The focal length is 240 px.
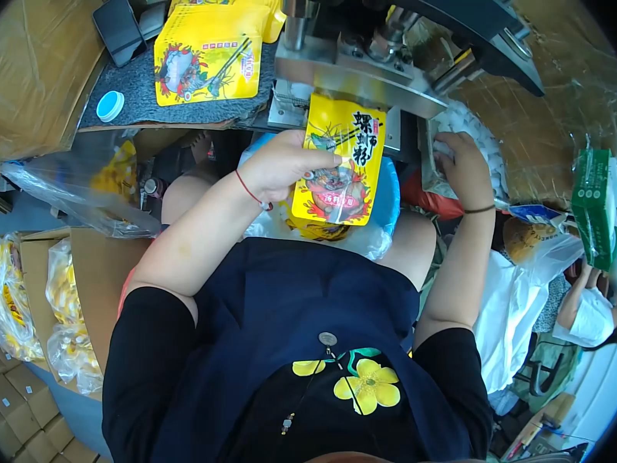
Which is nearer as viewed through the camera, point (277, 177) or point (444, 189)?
point (277, 177)

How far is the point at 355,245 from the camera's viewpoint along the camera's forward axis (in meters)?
0.57

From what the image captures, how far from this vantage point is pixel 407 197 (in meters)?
0.95

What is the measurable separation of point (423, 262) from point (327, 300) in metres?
0.32

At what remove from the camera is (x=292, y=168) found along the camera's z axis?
0.27 m

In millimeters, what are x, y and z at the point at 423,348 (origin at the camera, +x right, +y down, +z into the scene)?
(190, 189, 323)

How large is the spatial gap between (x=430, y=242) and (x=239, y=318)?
49.3 centimetres

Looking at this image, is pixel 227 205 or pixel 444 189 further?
pixel 444 189

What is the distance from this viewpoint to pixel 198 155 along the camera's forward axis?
2.740 feet

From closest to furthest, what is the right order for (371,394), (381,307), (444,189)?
1. (371,394)
2. (444,189)
3. (381,307)

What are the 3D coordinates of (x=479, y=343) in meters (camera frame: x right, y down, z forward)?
(0.606, 0.386, 0.607)

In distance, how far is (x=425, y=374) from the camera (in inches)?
9.73

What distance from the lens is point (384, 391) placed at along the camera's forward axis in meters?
0.21

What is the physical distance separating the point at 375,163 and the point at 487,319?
733 mm

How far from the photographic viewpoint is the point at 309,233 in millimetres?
684

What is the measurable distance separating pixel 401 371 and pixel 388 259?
30.9 cm

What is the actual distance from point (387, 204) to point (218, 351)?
1.504 feet

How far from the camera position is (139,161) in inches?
34.23

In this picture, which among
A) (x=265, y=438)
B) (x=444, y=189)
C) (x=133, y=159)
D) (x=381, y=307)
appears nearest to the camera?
(x=265, y=438)

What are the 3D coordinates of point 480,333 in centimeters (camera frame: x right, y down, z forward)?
(61.1, 35.3, 62.2)

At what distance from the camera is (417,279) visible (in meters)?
0.53

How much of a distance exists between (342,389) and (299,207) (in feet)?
0.75
